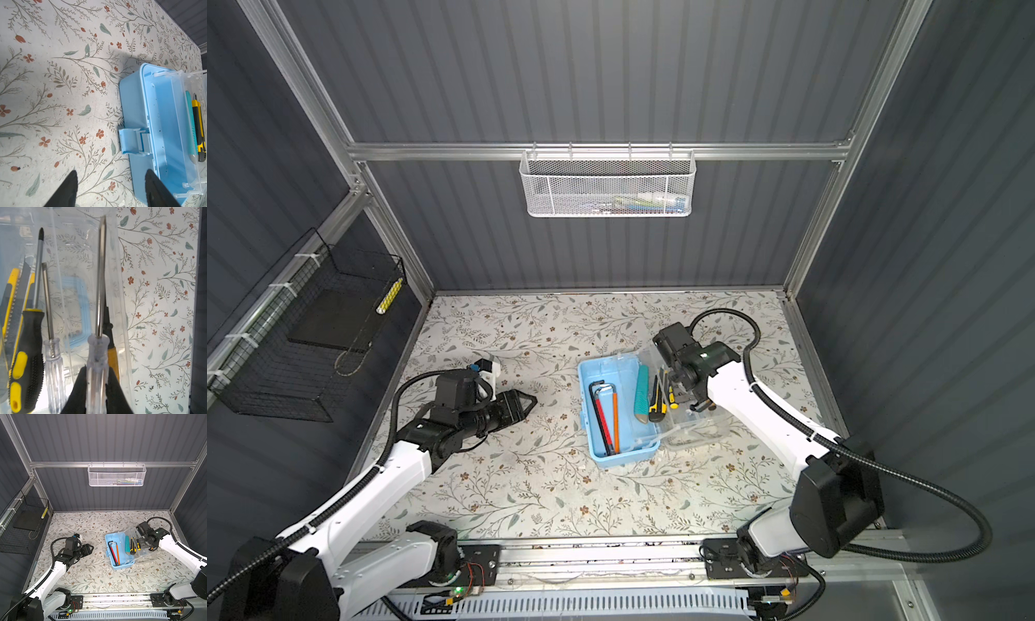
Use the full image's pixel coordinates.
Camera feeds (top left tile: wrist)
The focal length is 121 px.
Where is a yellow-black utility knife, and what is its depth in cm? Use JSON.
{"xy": [197, 130], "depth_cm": 29.3}
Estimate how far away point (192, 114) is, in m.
0.288
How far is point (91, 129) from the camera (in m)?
0.220
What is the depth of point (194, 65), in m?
0.594
